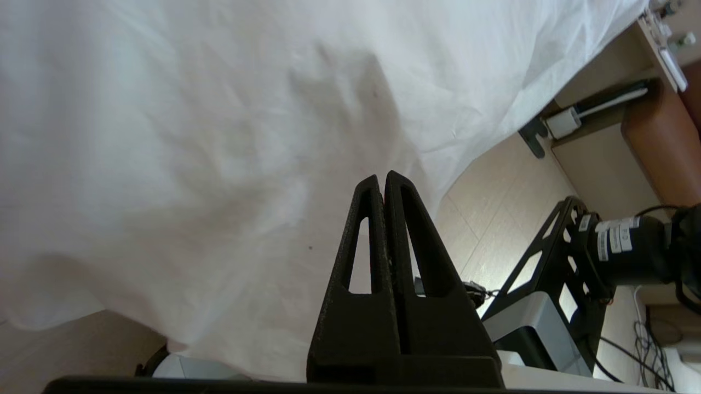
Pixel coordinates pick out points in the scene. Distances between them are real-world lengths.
The spot at pixel 88,171 lies at a distance from the spot at pixel 208,227 of about 1.7 inches.
Along the camera's viewing axis, the spot at pixel 77,85 is 4.2 inches out.
The camera sees the spot at pixel 602,300 at a depth of 18.9 inches.
Measured in 3D, the distance from the spot at pixel 544,176 to the spot at pixel 673,70 is 24.5 inches.
Seen from the camera, the spot at pixel 208,227 lies at a depth of 5.5 inches.
The estimated depth of the spot at pixel 673,70 from the camera is 56.5 inches.
Along the camera's viewing axis, the spot at pixel 544,176 is 65.7 inches out.
